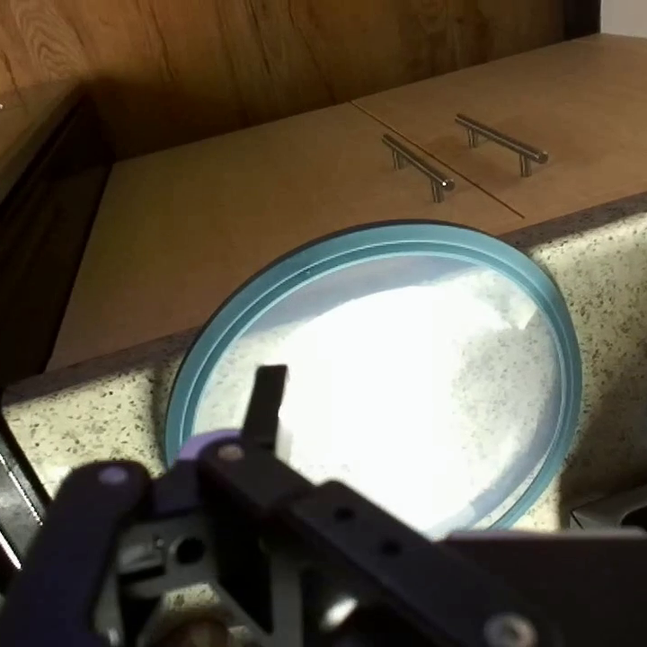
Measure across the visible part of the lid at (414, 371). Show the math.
Physical size ≈ 25.2 cm
Edge pixels: (213, 316), (576, 417)
Size in pixels = √((576 - 213)² + (417 - 316)²) = 377 px
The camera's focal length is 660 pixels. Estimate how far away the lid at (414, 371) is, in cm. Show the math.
Distance = focal length · physical size / size in pixels = 660 · 25.2 / 377 = 44.1 cm
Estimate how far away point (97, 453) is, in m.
0.423
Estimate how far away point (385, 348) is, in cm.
43.6
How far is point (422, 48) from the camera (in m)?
1.236
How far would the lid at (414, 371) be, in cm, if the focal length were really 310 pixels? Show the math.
Distance = focal length · physical size / size in pixels = 310 · 25.2 / 377 = 20.7 cm
